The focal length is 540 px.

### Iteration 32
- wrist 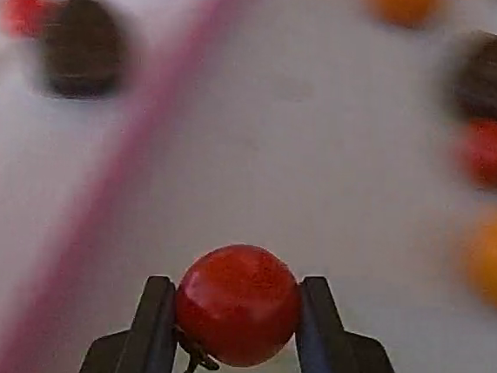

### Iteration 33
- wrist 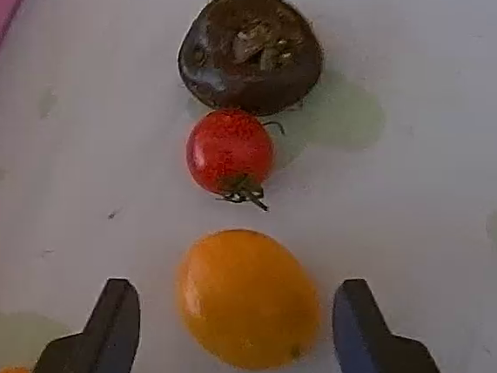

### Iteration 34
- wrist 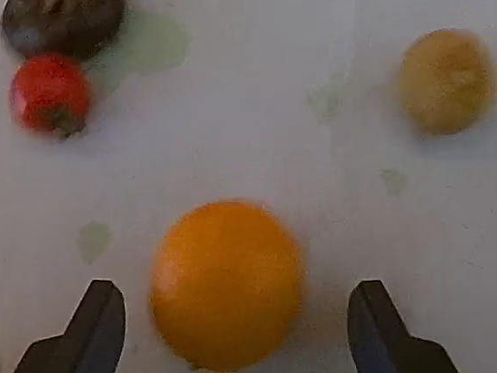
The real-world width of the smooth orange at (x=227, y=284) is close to 34 mm.
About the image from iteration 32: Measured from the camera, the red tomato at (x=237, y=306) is 106 mm away.
